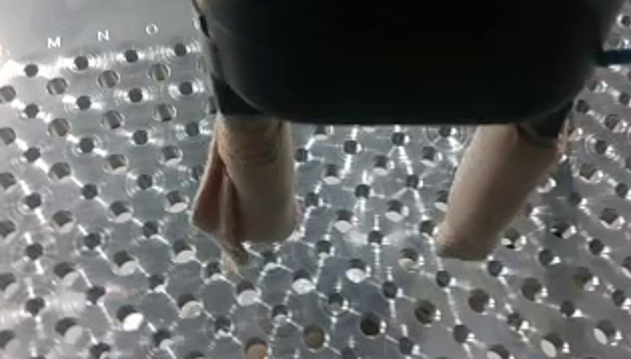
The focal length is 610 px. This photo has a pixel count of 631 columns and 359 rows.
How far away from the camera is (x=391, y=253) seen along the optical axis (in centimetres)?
22.3

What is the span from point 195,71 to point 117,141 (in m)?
0.044

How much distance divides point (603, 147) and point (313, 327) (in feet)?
0.459

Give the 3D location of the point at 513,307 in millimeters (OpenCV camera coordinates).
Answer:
(71, 46, 214)

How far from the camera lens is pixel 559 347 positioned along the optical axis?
208mm

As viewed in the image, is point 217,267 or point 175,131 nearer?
point 217,267

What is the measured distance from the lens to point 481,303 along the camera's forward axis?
21.5 cm

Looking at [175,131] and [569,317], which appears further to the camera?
[175,131]

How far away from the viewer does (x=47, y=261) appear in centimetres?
22.0

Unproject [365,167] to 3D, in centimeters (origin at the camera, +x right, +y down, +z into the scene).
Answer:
(2.0, -0.5, 24.0)

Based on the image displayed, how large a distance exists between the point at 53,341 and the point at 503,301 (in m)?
0.155

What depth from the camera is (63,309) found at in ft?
0.697

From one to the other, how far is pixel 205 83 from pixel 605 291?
0.176 meters

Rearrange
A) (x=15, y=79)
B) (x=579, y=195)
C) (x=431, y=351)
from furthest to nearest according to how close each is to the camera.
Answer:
(x=15, y=79) > (x=579, y=195) > (x=431, y=351)

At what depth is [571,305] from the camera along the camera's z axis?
215 millimetres

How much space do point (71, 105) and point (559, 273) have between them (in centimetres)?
20.1

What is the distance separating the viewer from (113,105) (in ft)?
0.822

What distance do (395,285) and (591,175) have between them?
3.68 inches

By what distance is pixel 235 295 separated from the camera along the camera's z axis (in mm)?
215

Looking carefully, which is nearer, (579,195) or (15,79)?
(579,195)

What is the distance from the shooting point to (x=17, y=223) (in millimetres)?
227

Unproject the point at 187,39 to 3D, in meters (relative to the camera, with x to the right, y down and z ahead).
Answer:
(-0.055, -0.061, 0.267)

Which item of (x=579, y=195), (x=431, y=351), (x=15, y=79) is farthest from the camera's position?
(x=15, y=79)
